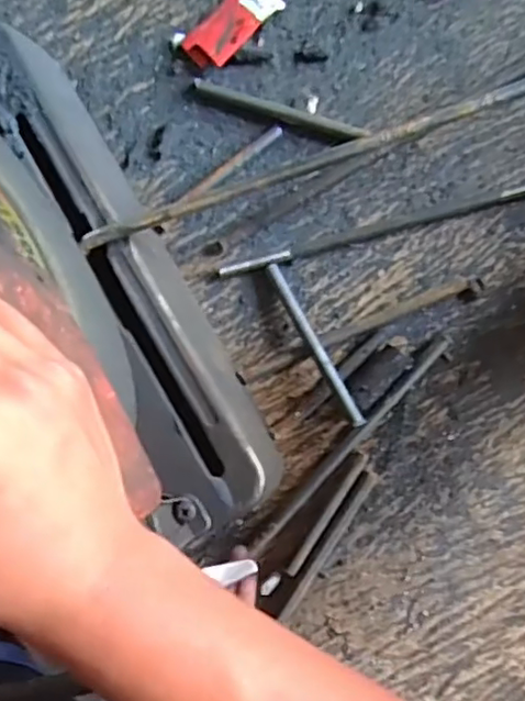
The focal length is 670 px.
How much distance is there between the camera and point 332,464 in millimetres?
552

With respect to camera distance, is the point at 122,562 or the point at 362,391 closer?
the point at 122,562

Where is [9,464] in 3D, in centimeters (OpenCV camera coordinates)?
(-7.4, 3.3, 19.3)

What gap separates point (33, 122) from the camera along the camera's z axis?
0.542 meters

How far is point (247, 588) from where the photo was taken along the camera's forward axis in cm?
51.0

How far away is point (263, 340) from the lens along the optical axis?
0.573m

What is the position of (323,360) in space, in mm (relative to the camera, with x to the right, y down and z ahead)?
(49, 9, 540)

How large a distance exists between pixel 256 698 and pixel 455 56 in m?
0.518

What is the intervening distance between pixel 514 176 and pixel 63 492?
1.508 feet

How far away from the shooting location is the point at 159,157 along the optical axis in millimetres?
595

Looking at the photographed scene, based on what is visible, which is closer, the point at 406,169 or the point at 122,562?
the point at 122,562

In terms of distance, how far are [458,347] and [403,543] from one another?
167mm

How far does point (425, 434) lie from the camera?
54.6cm

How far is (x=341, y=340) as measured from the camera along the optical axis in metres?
0.555

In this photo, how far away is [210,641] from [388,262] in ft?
1.317

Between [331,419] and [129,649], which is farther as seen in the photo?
[331,419]

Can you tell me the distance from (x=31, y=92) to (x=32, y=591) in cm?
45.3

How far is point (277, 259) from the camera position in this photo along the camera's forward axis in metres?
0.561

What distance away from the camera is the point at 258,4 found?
573mm

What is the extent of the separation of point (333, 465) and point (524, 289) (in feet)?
0.686

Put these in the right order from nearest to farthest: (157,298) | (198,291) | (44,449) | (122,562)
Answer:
1. (44,449)
2. (122,562)
3. (157,298)
4. (198,291)

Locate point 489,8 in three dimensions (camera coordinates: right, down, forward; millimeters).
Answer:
(184, -277, 552)

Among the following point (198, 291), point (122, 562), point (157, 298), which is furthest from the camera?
point (198, 291)
